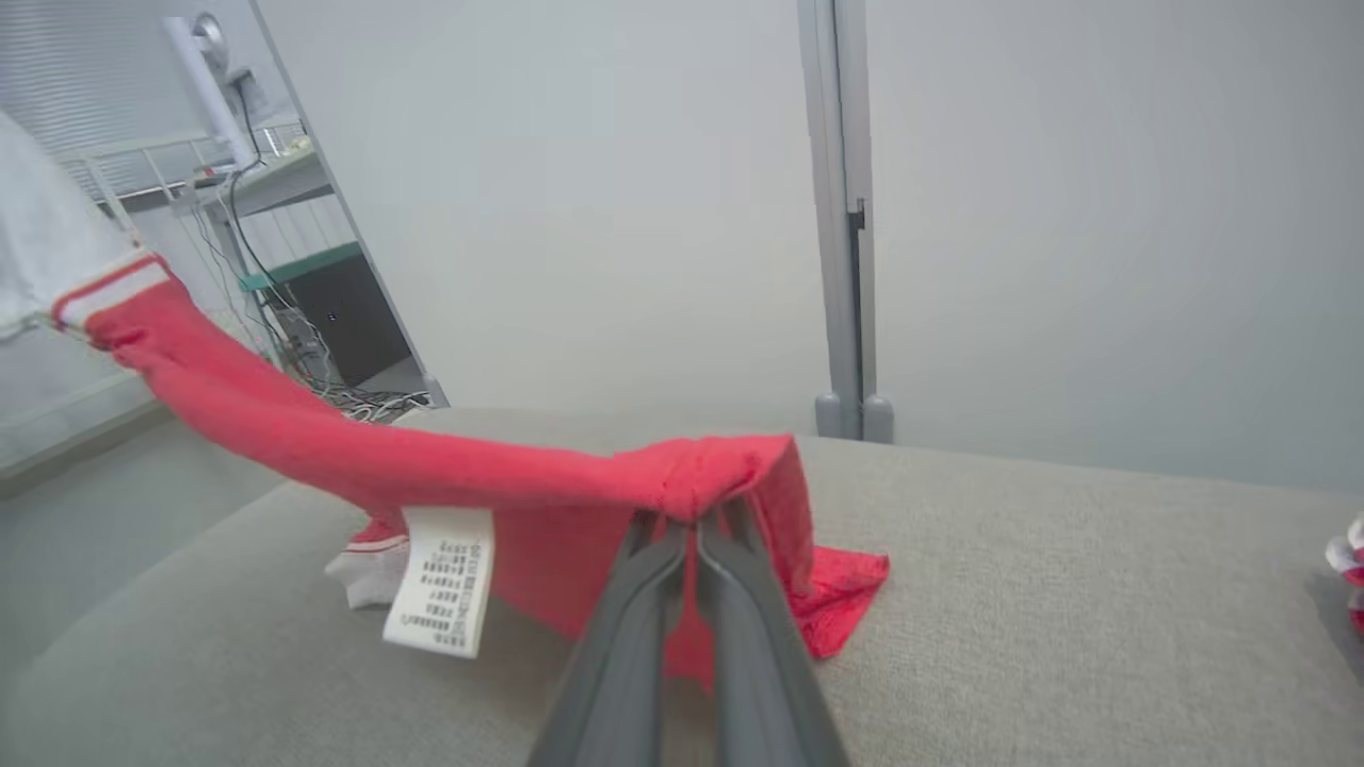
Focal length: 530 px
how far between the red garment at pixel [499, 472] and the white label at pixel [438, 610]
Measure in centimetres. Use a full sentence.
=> Going straight from the red garment at pixel [499, 472] to the white label at pixel [438, 610] covers 3.5 centimetres.
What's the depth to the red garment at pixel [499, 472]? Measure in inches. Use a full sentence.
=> The camera sees the red garment at pixel [499, 472] at a depth of 4.2 inches.
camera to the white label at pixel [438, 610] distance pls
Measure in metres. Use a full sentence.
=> From the viewpoint of this photo, the white label at pixel [438, 610] is 0.113 metres away.
